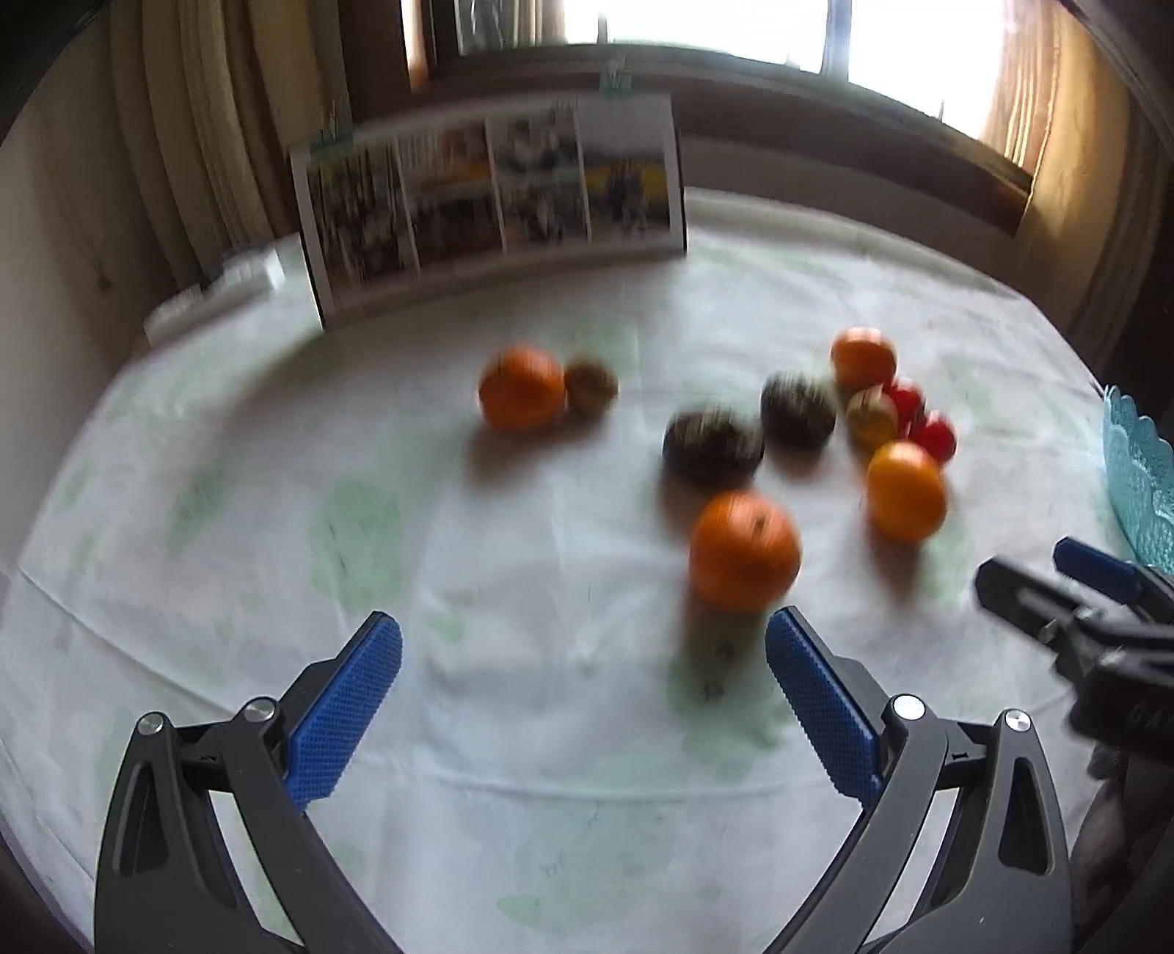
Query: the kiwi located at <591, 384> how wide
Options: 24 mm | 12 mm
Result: 24 mm
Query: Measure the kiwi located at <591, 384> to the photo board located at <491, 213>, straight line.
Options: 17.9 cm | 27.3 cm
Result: 17.9 cm
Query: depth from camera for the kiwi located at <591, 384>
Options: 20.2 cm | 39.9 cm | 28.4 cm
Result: 20.2 cm
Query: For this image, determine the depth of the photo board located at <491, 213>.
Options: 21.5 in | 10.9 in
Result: 10.9 in
